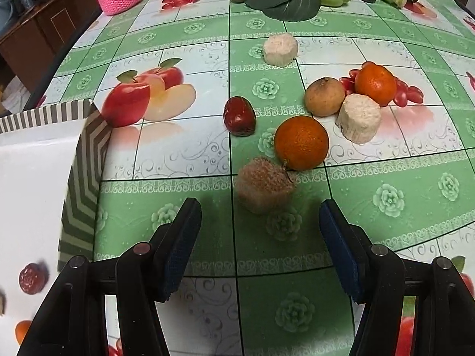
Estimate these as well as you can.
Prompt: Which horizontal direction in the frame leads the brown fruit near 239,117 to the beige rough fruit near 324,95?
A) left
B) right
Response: B)

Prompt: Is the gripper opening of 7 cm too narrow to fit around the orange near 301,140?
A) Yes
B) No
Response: B)

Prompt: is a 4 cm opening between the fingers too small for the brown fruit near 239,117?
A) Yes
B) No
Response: B)

